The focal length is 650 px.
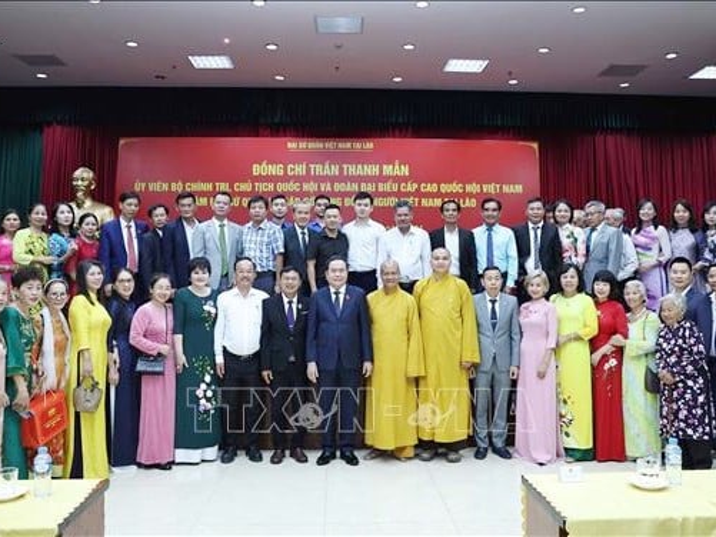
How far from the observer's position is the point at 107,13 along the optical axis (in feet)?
20.8

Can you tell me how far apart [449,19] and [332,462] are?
4366 millimetres

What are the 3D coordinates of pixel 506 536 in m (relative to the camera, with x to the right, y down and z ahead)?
(0.78, 1.41, 3.42)

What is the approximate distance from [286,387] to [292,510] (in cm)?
128

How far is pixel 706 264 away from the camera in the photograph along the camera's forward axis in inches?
242

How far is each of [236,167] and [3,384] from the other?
5.01 metres

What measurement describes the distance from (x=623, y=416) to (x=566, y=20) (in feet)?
12.8

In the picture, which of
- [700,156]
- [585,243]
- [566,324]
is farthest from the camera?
[700,156]

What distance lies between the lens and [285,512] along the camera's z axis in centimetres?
383

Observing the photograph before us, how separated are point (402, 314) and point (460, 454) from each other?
3.92 ft

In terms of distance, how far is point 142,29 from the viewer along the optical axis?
22.1 feet

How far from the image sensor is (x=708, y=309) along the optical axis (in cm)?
478

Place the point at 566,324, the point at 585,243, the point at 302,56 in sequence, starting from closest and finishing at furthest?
the point at 566,324, the point at 585,243, the point at 302,56

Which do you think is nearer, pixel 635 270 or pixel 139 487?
pixel 139 487

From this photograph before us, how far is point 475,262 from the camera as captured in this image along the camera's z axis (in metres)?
5.79

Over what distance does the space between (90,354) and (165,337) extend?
64 centimetres

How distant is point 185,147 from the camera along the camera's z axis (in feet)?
26.7

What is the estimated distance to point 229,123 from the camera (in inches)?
359

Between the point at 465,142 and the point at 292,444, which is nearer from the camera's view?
the point at 292,444

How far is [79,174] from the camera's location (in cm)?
725

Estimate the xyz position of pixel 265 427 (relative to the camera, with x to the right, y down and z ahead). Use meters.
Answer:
(-0.73, 1.25, 5.11)

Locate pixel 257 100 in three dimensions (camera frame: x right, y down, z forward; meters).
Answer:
(-1.37, -2.31, 8.96)

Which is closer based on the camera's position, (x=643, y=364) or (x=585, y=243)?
(x=643, y=364)
